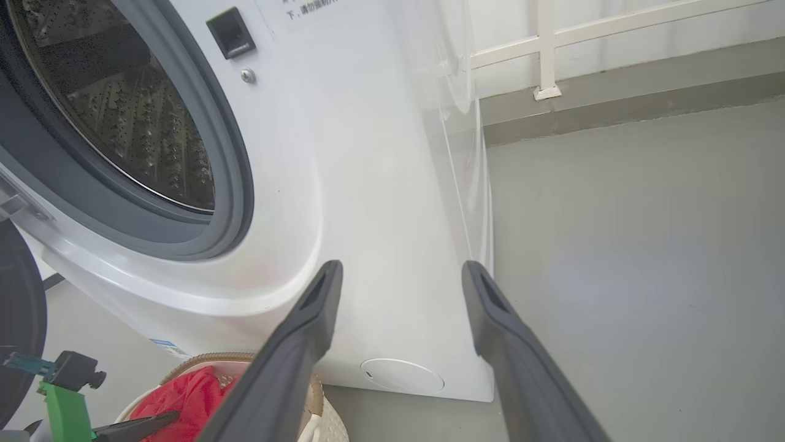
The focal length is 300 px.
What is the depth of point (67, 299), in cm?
90.2
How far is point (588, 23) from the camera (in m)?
0.65
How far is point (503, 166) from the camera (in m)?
0.71
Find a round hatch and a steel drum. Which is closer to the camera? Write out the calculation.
Round hatch: pixel (401, 376), depth ≈ 34.3 cm
Steel drum: pixel (122, 111), depth ≈ 42.4 cm
Comparison: 34.3 < 42.4
Closer to the camera: round hatch
